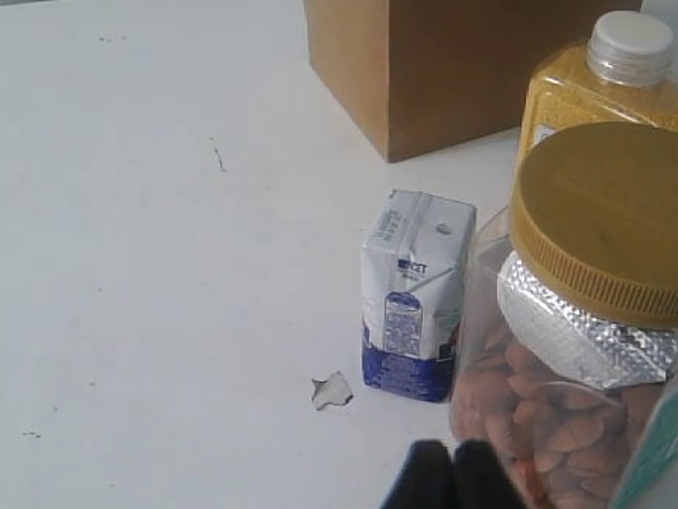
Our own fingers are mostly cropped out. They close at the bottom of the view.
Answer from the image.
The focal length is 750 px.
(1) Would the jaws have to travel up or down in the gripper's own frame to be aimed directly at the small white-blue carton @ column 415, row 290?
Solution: You'd move down.
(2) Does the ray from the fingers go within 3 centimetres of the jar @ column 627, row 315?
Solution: no
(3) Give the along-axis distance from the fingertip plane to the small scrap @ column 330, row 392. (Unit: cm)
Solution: 24.0 centimetres or so.
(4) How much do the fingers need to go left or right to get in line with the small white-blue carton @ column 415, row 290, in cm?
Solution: 1.3 centimetres to the left, roughly.
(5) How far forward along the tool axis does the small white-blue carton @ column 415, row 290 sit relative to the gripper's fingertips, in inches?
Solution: Looks like 8.1 inches.
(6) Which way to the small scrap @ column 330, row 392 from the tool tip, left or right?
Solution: Pretty sure it's left.
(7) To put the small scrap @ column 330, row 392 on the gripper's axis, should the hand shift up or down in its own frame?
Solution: Move the gripper down.
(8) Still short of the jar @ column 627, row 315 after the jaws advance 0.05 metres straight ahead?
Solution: yes
